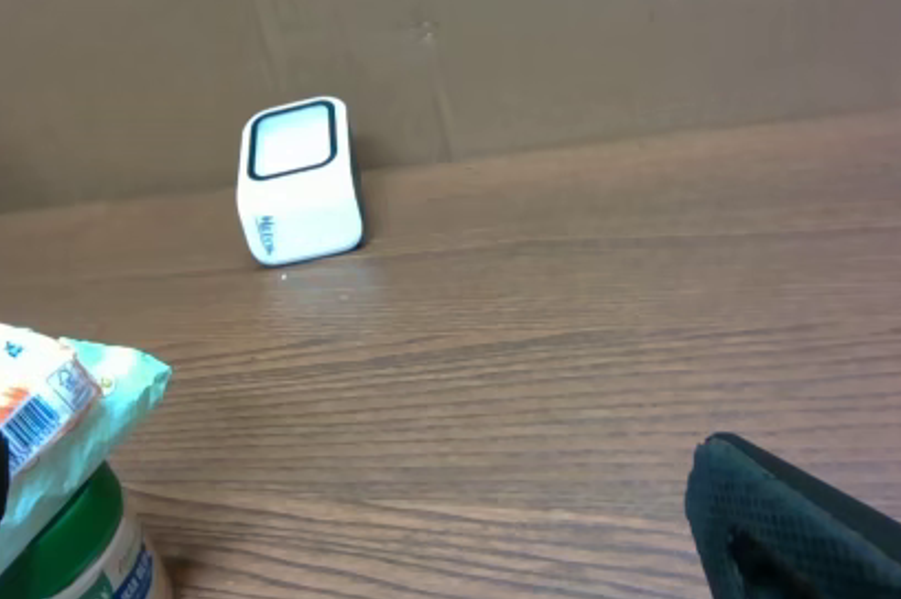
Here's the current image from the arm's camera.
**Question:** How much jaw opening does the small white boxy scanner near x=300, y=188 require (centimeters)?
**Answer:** 9.0 cm.

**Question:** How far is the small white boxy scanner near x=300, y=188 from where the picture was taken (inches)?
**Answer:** 20.9 in.

